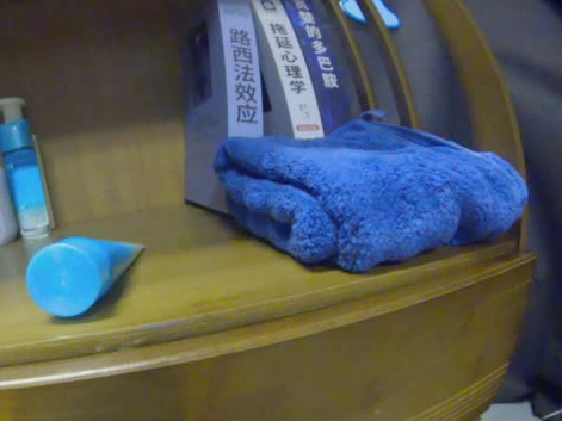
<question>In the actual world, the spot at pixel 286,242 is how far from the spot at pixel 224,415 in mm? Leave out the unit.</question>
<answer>109</answer>
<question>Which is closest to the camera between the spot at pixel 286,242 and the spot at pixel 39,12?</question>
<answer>spot at pixel 286,242</answer>
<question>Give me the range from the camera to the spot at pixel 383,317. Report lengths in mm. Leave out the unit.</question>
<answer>163</answer>
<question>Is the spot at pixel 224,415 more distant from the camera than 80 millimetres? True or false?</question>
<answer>True</answer>
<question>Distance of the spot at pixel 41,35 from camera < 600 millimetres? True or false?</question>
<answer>True</answer>
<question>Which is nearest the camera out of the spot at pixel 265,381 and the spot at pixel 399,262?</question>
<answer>spot at pixel 265,381</answer>
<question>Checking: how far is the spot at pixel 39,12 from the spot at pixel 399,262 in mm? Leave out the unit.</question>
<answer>517</answer>
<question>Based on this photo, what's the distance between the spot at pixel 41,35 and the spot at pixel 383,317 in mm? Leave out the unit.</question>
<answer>509</answer>
